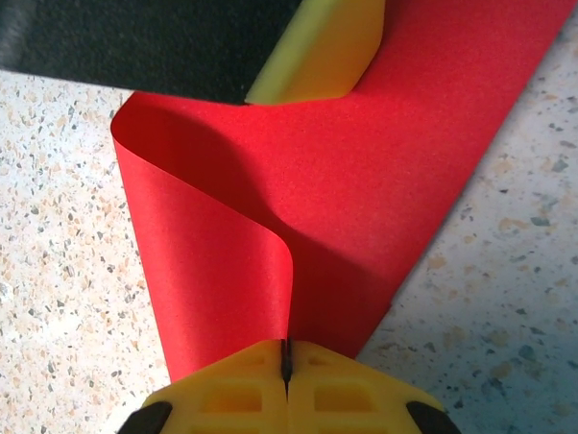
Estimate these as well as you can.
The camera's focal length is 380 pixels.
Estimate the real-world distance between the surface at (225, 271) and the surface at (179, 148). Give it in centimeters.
3.7
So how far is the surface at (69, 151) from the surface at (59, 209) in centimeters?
2.2
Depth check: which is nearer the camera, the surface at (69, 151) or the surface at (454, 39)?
surface at (454, 39)
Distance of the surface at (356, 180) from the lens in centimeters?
9.0
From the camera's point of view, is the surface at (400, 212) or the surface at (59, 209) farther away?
surface at (59, 209)
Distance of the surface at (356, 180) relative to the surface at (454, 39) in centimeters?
3.7
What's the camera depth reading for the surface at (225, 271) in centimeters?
10.2
